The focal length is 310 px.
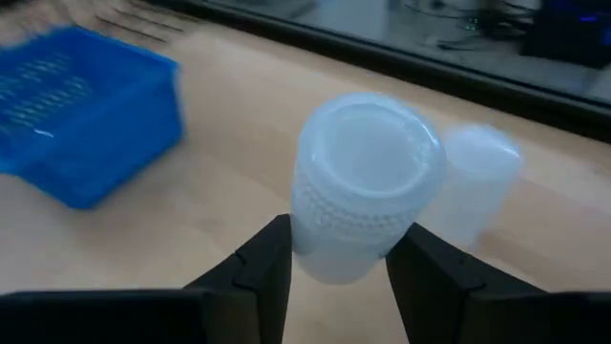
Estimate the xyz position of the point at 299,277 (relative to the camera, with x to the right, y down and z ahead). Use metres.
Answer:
(-0.004, 0.056, 0.164)

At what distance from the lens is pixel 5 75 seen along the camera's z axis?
239 mm

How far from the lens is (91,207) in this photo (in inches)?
8.04

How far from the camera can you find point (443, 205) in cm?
15.9

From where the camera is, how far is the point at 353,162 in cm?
7.0

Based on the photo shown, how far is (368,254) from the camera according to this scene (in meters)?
0.09

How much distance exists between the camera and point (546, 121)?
22.7cm

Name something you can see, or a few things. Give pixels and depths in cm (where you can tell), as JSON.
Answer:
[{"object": "white ribbed-cap bottle", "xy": [363, 186], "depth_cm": 6.7}, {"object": "blue tray", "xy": [82, 109]}]

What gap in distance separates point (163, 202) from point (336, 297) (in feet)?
0.42

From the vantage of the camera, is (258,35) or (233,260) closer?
(233,260)

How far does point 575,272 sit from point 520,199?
0.05m

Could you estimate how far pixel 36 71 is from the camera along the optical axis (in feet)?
0.83

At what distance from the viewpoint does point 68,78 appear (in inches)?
10.64

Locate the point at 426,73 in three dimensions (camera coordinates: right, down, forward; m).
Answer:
(0.103, -0.087, 0.266)

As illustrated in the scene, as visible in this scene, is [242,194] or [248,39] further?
[248,39]

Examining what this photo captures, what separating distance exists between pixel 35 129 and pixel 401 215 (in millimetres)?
319

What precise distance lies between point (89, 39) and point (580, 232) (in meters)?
0.36

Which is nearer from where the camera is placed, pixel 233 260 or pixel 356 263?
pixel 233 260
